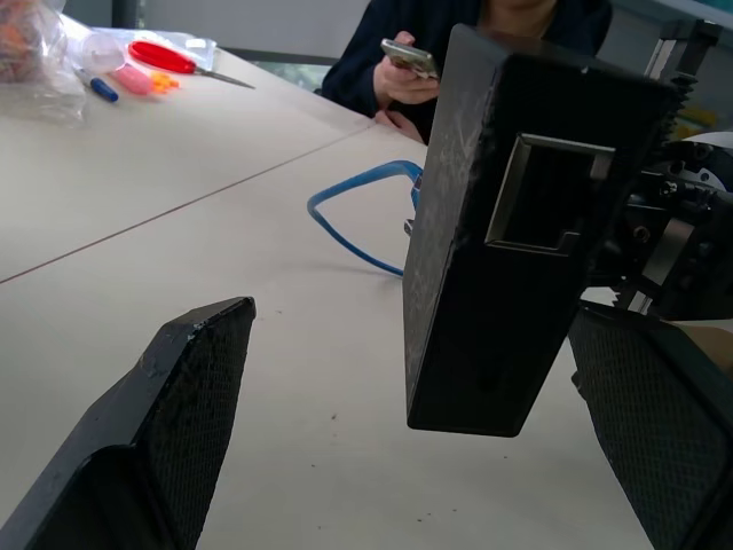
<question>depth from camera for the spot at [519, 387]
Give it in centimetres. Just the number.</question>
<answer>9.7</answer>
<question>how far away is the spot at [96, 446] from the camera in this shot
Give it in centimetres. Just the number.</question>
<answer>5.6</answer>
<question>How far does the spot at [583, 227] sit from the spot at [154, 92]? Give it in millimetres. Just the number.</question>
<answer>542</answer>
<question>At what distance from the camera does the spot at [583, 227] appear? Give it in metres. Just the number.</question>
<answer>0.079</answer>
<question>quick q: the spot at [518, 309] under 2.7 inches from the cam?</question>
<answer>no</answer>
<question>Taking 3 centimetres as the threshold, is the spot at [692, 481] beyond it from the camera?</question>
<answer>yes</answer>
